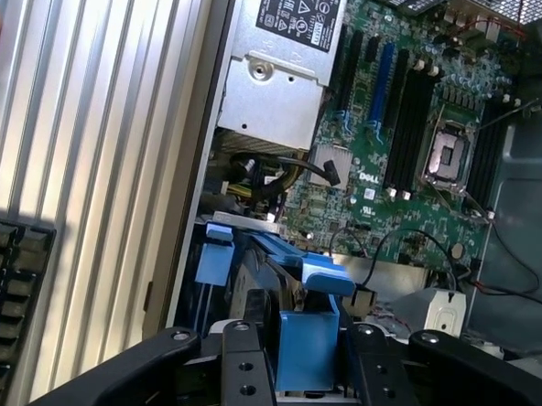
Q: Are the camera and the spot at (352, 26) separated by more than 200mm?
A: yes
Q: What distance separates the spot at (245, 142) from the camera in millimeters?
A: 252mm
Q: the depth at the spot at (73, 174) in millimeters?
A: 349mm
Q: From where this photo was taken, how far away is the spot at (5, 67) in millimeters?
A: 324mm
Q: With the spot at (296, 36) as zero, what's the depth of the spot at (466, 321) in millimeters?
A: 262mm
Q: please estimate depth for the spot at (282, 233)
In millimeters, please.
A: 399mm
Q: how far between the spot at (466, 321) and the spot at (282, 233)
In millimeters, please.
A: 297mm
